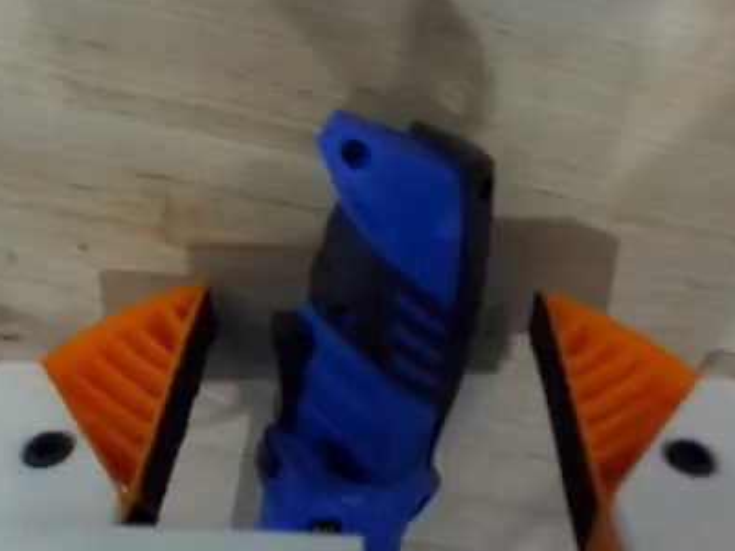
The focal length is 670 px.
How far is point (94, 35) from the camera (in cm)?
17.3
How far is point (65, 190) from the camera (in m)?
0.189
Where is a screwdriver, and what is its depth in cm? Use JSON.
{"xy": [379, 331], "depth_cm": 17.3}
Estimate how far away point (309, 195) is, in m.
0.193
